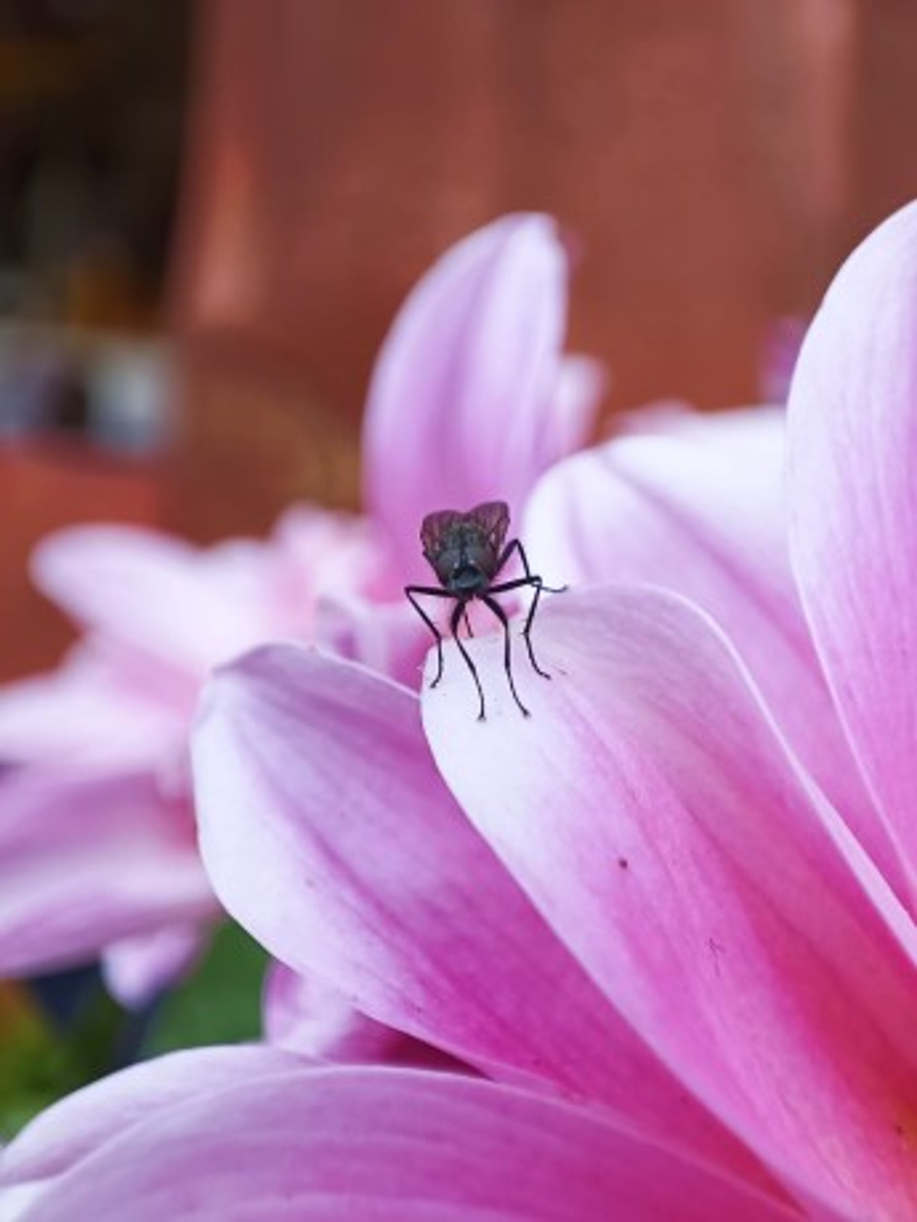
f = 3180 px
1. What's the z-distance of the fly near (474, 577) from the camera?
0.144 m
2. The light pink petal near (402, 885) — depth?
0.136 m
